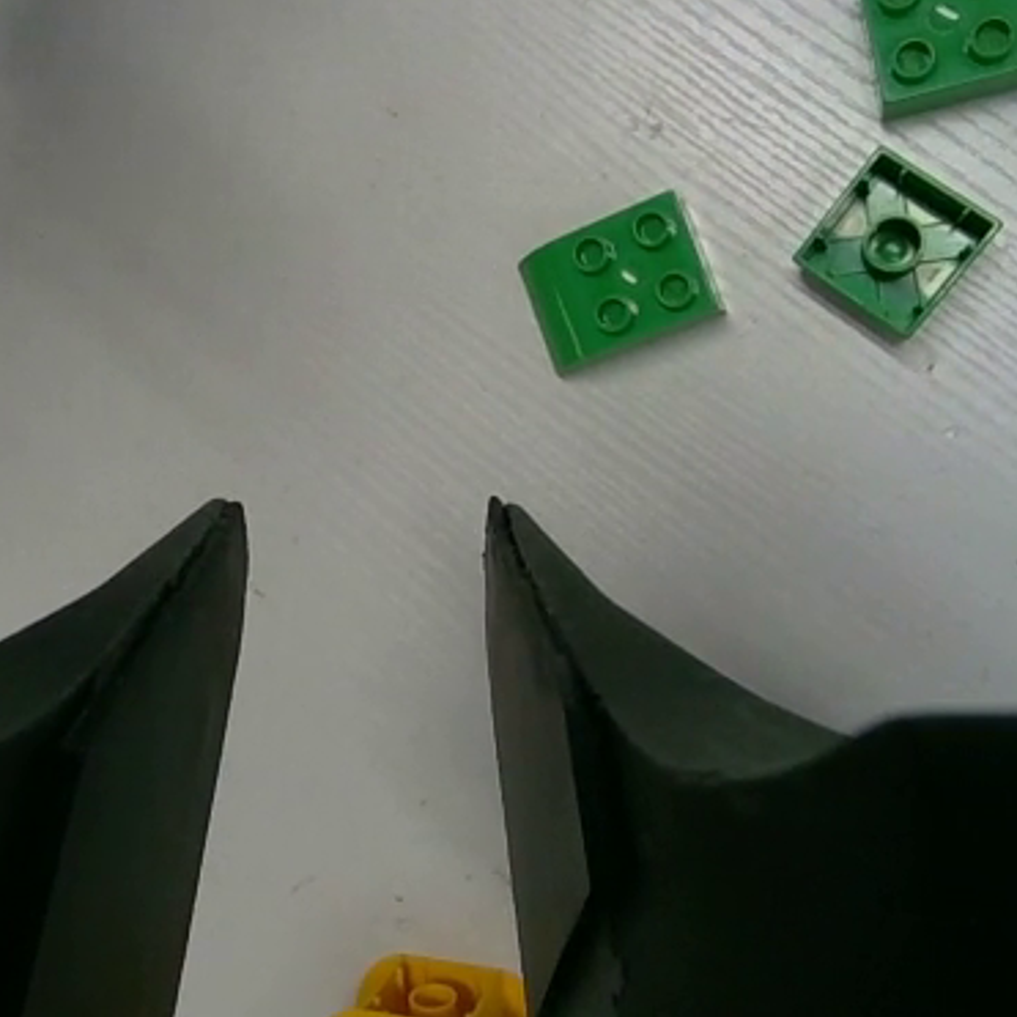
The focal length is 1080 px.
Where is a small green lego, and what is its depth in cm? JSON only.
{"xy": [897, 239], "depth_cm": 25.2}
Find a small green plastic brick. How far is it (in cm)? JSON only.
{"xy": [971, 20], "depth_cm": 23.7}
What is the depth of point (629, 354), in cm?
28.7
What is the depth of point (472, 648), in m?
0.306
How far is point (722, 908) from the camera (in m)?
0.051
